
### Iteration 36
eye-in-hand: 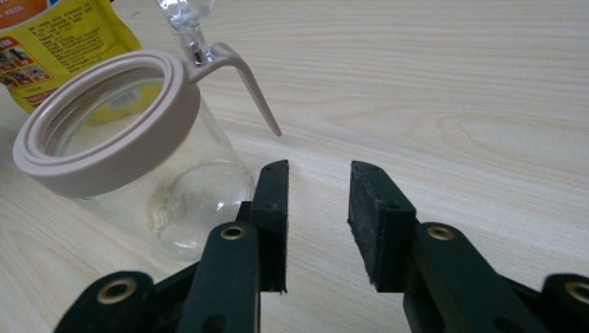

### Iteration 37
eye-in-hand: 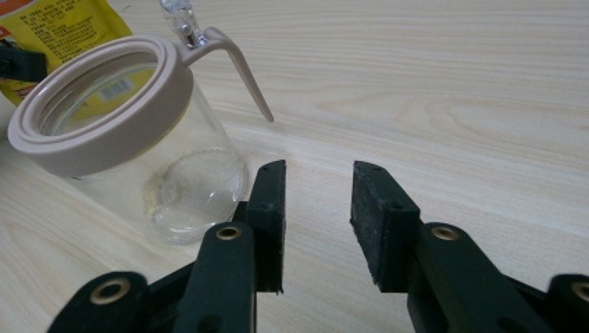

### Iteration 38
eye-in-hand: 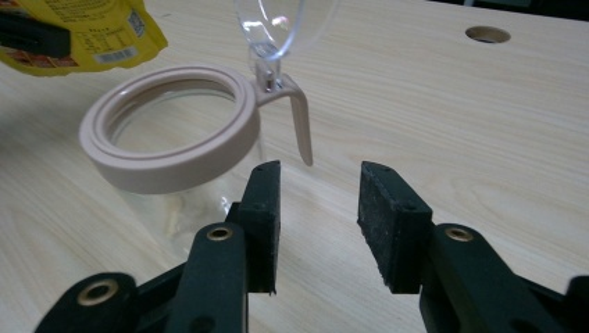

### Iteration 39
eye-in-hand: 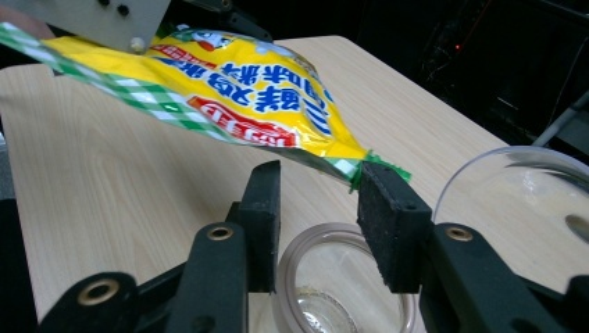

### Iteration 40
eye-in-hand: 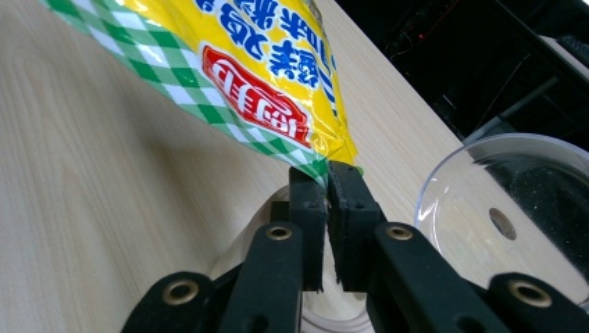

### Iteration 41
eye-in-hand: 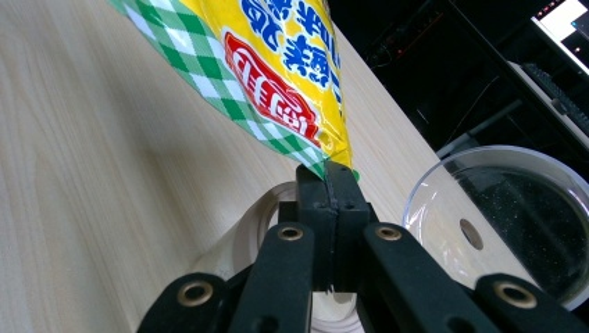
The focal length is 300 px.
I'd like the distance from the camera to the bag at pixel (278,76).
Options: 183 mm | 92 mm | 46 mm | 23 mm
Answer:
92 mm
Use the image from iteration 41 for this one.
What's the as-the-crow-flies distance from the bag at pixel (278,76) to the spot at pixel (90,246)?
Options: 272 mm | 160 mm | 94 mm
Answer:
160 mm
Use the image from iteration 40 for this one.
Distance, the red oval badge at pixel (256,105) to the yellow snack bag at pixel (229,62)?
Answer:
17 mm
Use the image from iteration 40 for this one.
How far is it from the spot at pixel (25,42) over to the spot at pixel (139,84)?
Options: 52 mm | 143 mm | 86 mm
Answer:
86 mm
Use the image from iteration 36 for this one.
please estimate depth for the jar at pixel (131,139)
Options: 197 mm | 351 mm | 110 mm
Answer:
110 mm
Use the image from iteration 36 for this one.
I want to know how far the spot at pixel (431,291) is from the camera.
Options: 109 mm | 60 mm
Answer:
60 mm
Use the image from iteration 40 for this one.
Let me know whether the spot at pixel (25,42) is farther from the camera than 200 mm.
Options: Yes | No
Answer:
Yes
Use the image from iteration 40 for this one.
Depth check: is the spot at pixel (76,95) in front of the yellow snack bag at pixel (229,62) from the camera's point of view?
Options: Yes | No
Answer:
No
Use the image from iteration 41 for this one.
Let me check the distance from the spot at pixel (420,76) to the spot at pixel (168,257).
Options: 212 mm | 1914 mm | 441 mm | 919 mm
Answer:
1914 mm
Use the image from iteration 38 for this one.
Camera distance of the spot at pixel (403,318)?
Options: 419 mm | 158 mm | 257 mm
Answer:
158 mm
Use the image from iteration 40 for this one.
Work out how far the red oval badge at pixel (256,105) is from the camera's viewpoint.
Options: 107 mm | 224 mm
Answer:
107 mm
